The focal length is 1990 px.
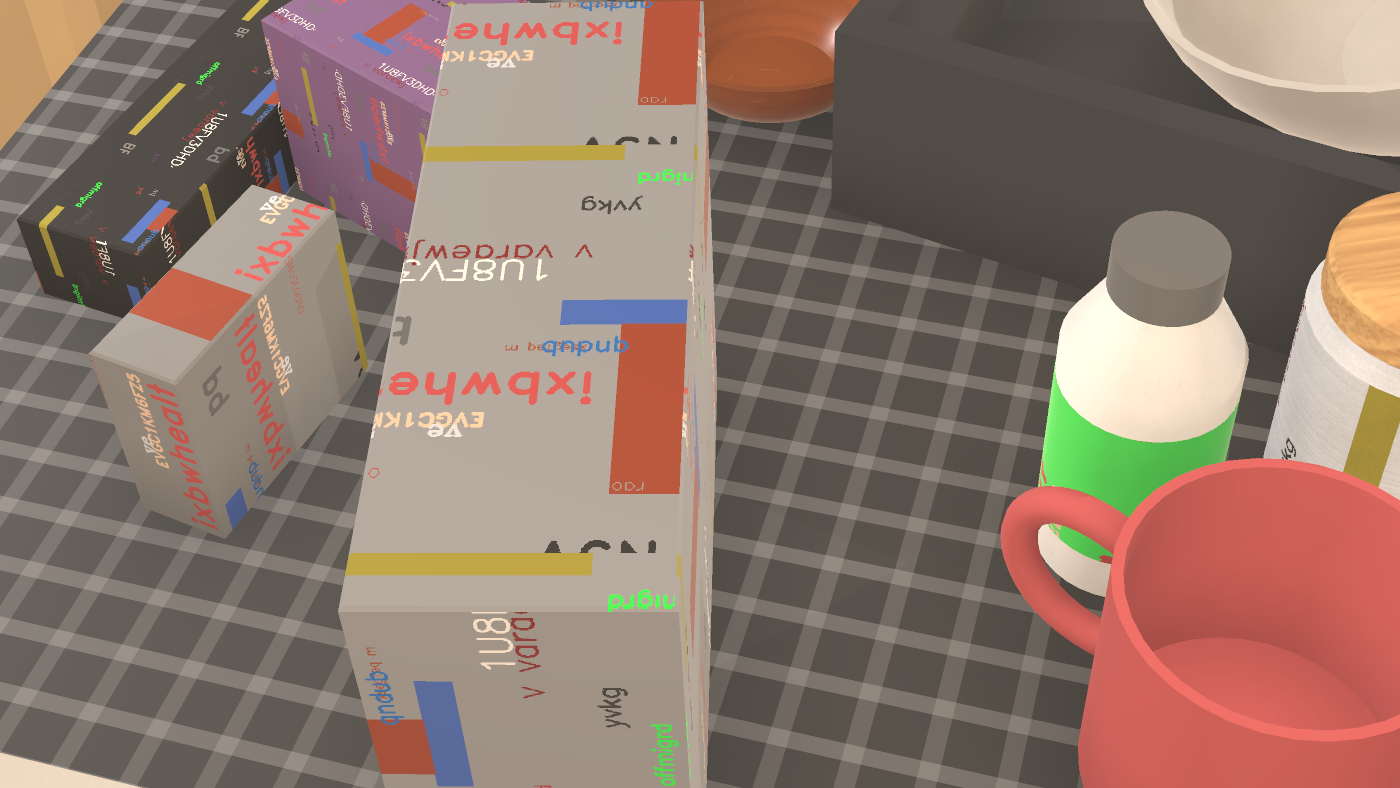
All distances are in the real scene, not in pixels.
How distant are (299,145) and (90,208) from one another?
0.248 ft

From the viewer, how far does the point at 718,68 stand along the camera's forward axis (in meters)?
0.744

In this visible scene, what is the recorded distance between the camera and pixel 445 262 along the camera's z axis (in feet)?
1.510

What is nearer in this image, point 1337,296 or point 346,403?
point 1337,296

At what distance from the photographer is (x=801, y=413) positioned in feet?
2.055

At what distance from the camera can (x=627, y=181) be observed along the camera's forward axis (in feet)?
1.569

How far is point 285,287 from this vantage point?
0.585m

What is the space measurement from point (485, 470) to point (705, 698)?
5.35 inches

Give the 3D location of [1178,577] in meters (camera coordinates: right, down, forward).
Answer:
(0.128, 0.049, 0.532)

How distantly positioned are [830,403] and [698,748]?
17.5cm

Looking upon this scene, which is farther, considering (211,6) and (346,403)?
(211,6)

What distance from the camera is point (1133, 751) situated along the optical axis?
1.601 ft

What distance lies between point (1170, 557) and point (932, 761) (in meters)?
0.084

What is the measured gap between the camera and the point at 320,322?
2.001 feet

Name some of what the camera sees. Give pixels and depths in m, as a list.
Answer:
- mug (1235, 625): 0.552 m
- box (547, 416): 0.426 m

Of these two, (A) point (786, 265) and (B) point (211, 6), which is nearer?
(A) point (786, 265)

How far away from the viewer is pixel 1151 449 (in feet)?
1.724

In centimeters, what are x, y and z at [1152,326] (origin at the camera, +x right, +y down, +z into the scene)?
(11.6, -1.7, 50.9)
